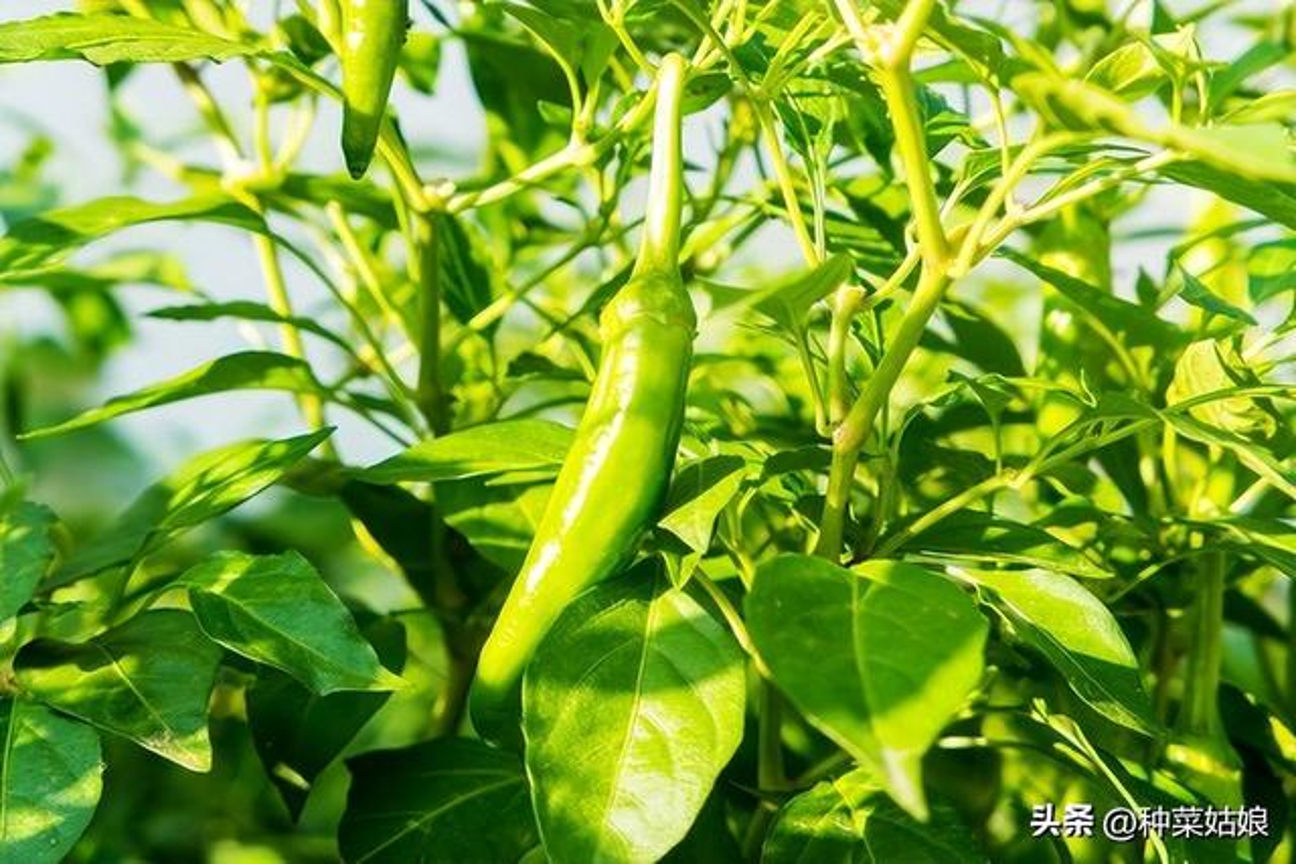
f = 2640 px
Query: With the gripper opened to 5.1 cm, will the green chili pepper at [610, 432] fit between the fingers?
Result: yes
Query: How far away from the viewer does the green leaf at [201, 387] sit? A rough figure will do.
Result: Around 72 cm.
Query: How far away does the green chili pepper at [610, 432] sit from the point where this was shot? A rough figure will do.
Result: Depth: 60 cm.
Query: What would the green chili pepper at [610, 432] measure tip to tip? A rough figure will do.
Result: Around 16 cm, longest side.
